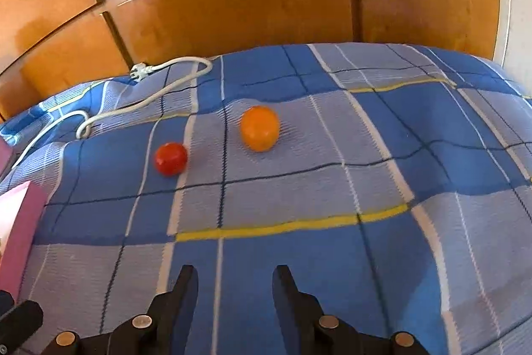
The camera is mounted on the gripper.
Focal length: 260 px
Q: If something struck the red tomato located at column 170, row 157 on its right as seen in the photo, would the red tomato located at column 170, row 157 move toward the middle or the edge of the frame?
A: the edge
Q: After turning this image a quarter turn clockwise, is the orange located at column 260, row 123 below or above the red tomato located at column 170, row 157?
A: below
